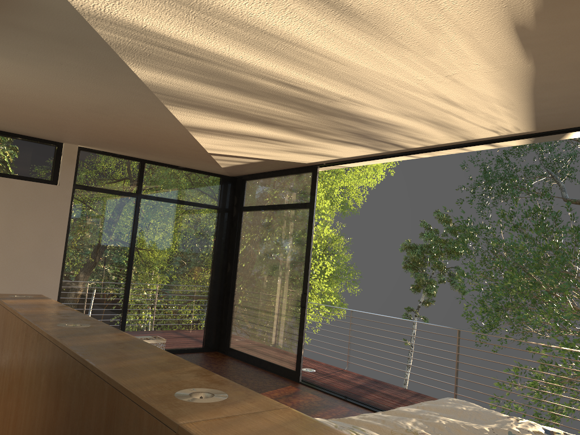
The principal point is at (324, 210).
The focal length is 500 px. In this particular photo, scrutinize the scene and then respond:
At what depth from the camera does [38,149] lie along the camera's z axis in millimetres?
5642

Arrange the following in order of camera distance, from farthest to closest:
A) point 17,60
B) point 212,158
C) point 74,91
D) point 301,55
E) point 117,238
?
point 117,238, point 212,158, point 74,91, point 17,60, point 301,55

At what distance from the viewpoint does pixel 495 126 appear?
348cm

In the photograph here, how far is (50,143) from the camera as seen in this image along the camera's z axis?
18.7ft

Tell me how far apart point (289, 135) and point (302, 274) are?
2.59 metres

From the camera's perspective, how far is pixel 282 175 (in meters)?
6.38

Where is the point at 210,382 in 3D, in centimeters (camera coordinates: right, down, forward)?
(-34, 51, 149)

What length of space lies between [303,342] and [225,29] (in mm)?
4639

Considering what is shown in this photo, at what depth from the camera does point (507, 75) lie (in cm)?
212

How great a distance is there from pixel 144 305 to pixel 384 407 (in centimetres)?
333

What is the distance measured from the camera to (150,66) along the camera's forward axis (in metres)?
1.82

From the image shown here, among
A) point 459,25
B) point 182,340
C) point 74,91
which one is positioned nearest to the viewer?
point 459,25

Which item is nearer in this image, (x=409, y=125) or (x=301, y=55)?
(x=301, y=55)

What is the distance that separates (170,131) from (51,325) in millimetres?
1548

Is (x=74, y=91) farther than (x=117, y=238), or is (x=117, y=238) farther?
(x=117, y=238)

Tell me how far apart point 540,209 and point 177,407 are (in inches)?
378

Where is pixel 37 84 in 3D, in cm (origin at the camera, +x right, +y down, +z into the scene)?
(-139, -61, 242)

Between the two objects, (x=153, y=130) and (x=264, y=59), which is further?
(x=153, y=130)

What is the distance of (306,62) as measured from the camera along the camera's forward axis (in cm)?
184

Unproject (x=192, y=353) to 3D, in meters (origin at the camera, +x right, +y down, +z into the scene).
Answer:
(-1.78, 1.94, 6.74)

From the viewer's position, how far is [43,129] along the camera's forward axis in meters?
4.62

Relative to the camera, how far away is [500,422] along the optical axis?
8.77ft

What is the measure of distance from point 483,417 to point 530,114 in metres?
1.80
